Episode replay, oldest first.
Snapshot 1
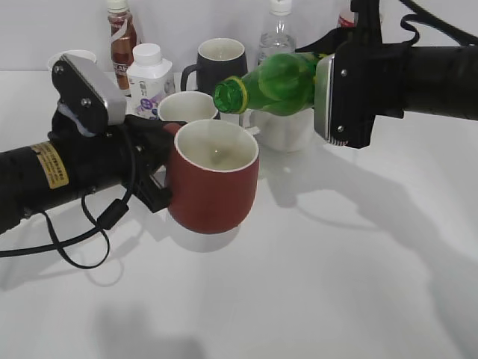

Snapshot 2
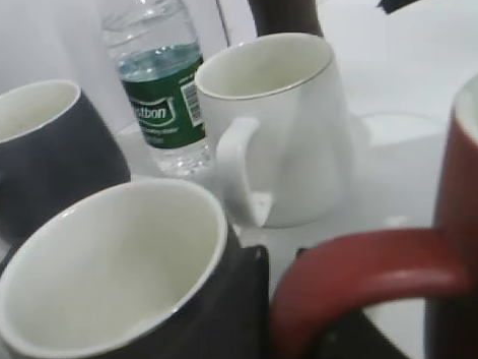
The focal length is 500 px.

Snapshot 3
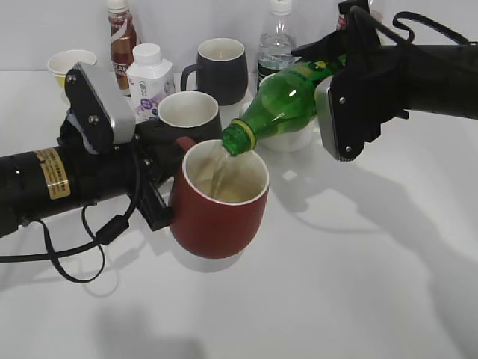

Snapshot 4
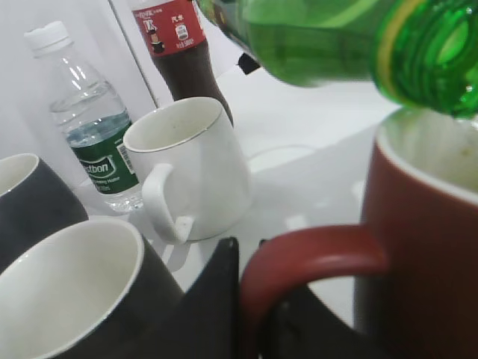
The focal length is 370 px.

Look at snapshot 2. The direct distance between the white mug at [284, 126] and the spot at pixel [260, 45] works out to 8.0 centimeters.
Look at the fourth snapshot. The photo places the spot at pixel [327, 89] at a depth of 44.6 centimeters.
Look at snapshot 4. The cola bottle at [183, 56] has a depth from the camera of 35.9 centimeters.
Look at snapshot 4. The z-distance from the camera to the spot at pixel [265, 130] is 40.3 centimeters.
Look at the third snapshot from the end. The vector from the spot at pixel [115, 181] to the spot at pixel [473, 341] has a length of 27.2 centimeters.
